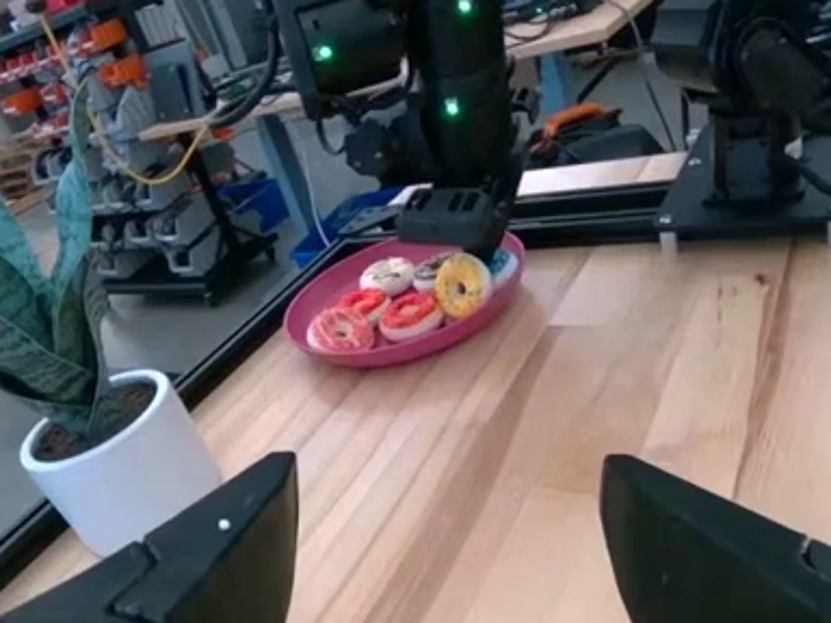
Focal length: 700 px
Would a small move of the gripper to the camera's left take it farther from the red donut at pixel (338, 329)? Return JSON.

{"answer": "no"}

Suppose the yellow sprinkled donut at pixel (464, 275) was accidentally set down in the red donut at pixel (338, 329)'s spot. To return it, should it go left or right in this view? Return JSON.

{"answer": "right"}

